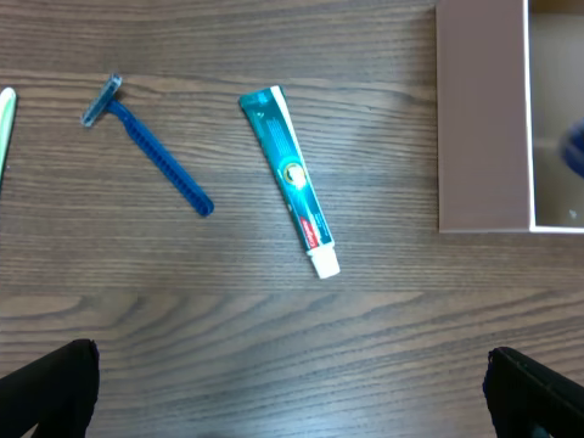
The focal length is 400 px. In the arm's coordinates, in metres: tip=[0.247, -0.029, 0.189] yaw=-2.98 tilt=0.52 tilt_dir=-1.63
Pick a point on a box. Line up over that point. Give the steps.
Box: pixel (540, 59)
Spot straight below the gripper: (260, 280)
Error right in the image: about 0.229 m
Error up in the image: about 0.181 m
Image right, in the arm's axes = (cos(yaw), sin(yaw)) = (cos(-2.98), sin(-2.98)) = (-0.987, -0.161)
Image up, in the arm's axes = (-sin(yaw), cos(yaw)) = (0.161, -0.987)
Move = error right * image right + error up * image up = 0.229 * (-0.987, -0.161) + 0.181 * (0.161, -0.987) = (-0.197, -0.216) m
New position = tip + move = (0.247, -0.029) + (-0.197, -0.216) = (0.050, -0.245) m
Length of the move = sqrt((-0.197)^2 + (-0.216)^2) = 0.292 m
Lined up before the move (within 0.02 m)? 0.292 >= 0.02, so no
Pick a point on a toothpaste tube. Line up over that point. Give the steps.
Toothpaste tube: pixel (264, 107)
Spot straight below the gripper: (260, 280)
Error right in the image: about 0.001 m
Error up in the image: about 0.126 m
Image right, in the arm's axes = (cos(yaw), sin(yaw)) = (cos(-2.98), sin(-2.98)) = (-0.987, -0.161)
Image up, in the arm's axes = (-sin(yaw), cos(yaw)) = (0.161, -0.987)
Move = error right * image right + error up * image up = 0.001 * (-0.987, -0.161) + 0.126 * (0.161, -0.987) = (0.019, -0.125) m
New position = tip + move = (0.247, -0.029) + (0.019, -0.125) = (0.266, -0.154) m
Length of the move = sqrt(0.019^2 + (-0.125)^2) = 0.126 m
Lined up before the move (within 0.02 m)? 0.126 >= 0.02, so no
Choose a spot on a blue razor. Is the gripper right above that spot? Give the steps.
Blue razor: pixel (105, 104)
Spot straight below the gripper: (260, 280)
Error right in the image: about -0.110 m
Error up in the image: about 0.124 m
Image right, in the arm's axes = (cos(yaw), sin(yaw)) = (cos(-2.98), sin(-2.98)) = (-0.987, -0.161)
Image up, in the arm's axes = (-sin(yaw), cos(yaw)) = (0.161, -0.987)
Move = error right * image right + error up * image up = -0.110 * (-0.987, -0.161) + 0.124 * (0.161, -0.987) = (0.129, -0.105) m
New position = tip + move = (0.247, -0.029) + (0.129, -0.105) = (0.376, -0.134) m
Length of the move = sqrt(0.129^2 + (-0.105)^2) = 0.166 m
Lined up (within 0.02 m)? 0.166 >= 0.02, so no
